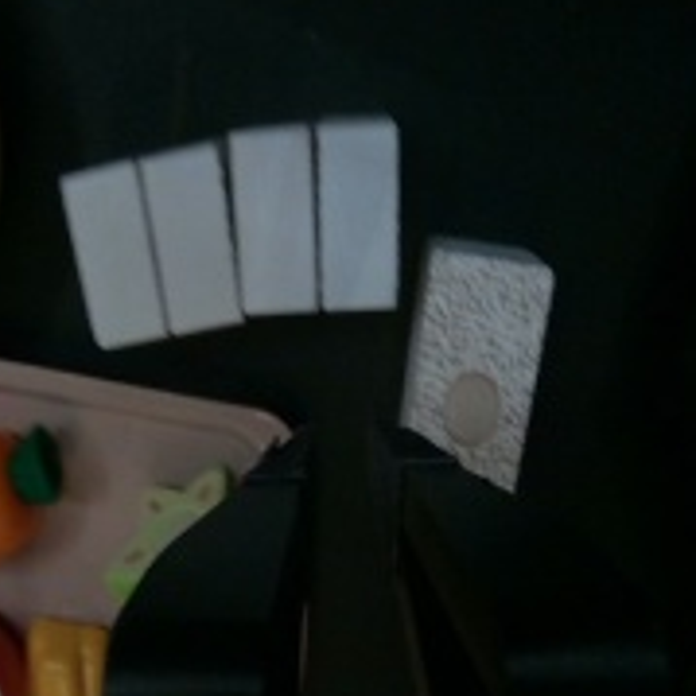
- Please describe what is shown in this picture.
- A dark gripper is positioned above a dark surface that holds several pale rectangular blocks and a pinkish tray of colourful objects.
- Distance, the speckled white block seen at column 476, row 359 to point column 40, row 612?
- Approx. 191 mm.
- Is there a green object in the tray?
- Yes, there is.
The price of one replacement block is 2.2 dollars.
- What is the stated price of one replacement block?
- The stated price of one replacement block is 2.2 dollars.
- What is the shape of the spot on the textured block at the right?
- Oval
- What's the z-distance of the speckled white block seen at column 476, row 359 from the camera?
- Approx. 195 mm.
